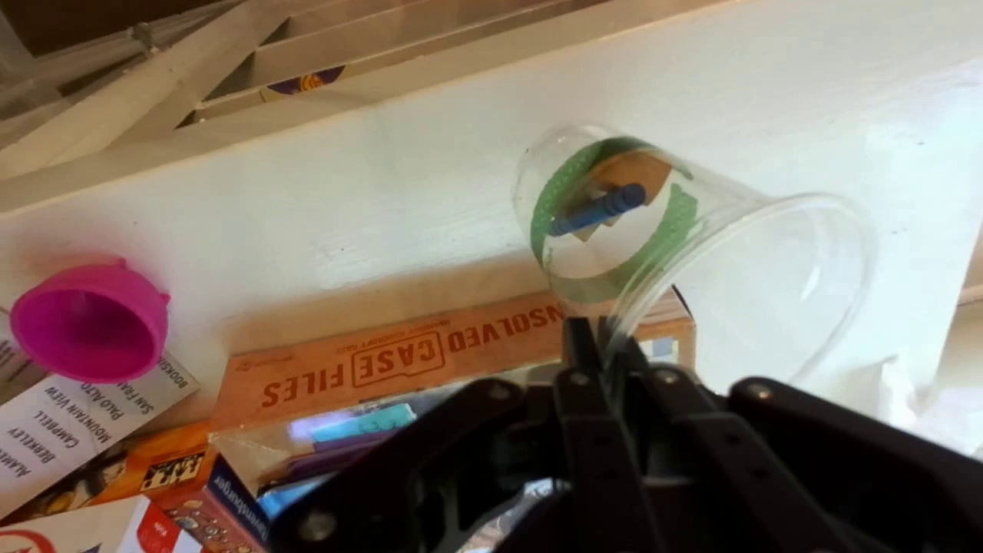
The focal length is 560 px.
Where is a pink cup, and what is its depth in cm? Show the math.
Location: (90, 322)
Endpoints: (79, 266), (106, 383)
Size in the image = sqrt((106 - 79)^2 + (383 - 266)^2) = 120 px
Actual size ≈ 5.9 cm
Distance = focal length * actual size / size in the image = 560 * 5.9 / 120 = 27.5 cm
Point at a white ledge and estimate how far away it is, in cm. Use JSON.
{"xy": [338, 200], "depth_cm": 26.9}
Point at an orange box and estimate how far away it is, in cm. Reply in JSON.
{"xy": [415, 338], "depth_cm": 30.2}
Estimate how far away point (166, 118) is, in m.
0.535
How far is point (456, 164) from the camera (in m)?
0.266
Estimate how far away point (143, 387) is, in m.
0.307
